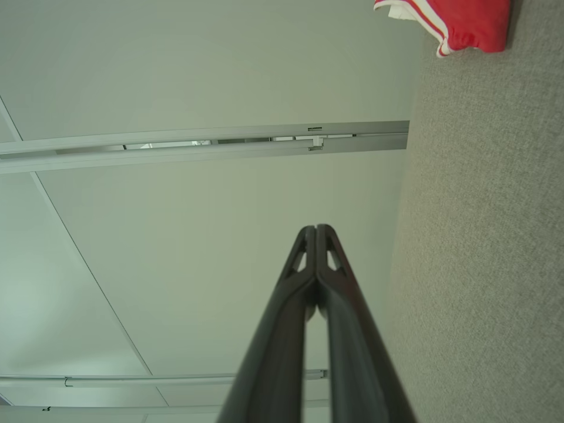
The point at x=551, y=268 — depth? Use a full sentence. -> In camera coordinates, the point at x=551, y=268 has a depth of 5.0 inches.
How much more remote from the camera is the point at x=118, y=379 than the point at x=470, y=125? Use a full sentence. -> The range offset of the point at x=118, y=379 beyond the point at x=470, y=125 is 26.1 inches.
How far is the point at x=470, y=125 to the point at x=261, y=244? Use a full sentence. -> The segment joining the point at x=470, y=125 and the point at x=261, y=244 has a length of 17.9 inches.
